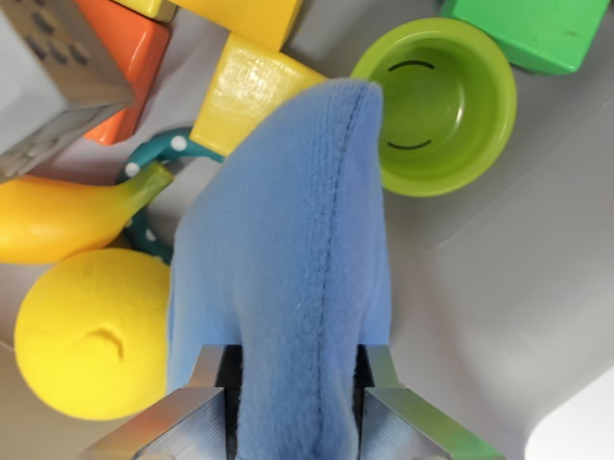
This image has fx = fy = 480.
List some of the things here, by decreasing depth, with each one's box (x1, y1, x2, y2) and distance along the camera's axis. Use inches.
- teal polka dot ring: [117, 127, 224, 264], 7.2 in
- green cup: [352, 18, 517, 196], 7.2 in
- toy banana: [0, 163, 174, 264], 6.7 in
- yellow block: [190, 34, 326, 156], 6.6 in
- orange block: [77, 0, 170, 145], 6.4 in
- yellow ball: [14, 249, 170, 421], 6.0 in
- green block: [441, 0, 609, 75], 6.0 in

